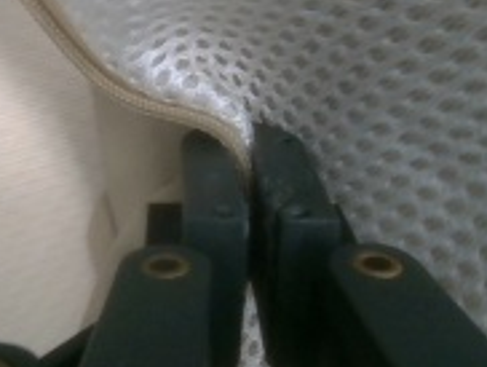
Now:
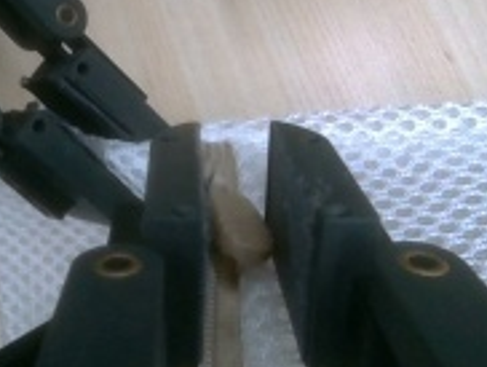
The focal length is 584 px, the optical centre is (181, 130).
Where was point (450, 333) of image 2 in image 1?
on the gripper
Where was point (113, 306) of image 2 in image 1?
on the gripper
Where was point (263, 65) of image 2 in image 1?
out of view
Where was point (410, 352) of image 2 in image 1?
on the gripper
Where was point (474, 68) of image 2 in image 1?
out of view
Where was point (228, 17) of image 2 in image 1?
out of view
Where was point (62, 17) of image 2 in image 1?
moved
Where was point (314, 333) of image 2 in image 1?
on the gripper
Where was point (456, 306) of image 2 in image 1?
on the gripper
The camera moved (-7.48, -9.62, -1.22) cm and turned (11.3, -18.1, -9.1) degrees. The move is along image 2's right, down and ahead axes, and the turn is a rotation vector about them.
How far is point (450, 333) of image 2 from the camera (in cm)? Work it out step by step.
In image 1: it moves with the camera, so can't triangulate
Estimated depth ≈ 5.6 cm
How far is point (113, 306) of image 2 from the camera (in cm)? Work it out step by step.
In image 1: it moves with the camera, so can't triangulate
Estimated depth ≈ 6.1 cm
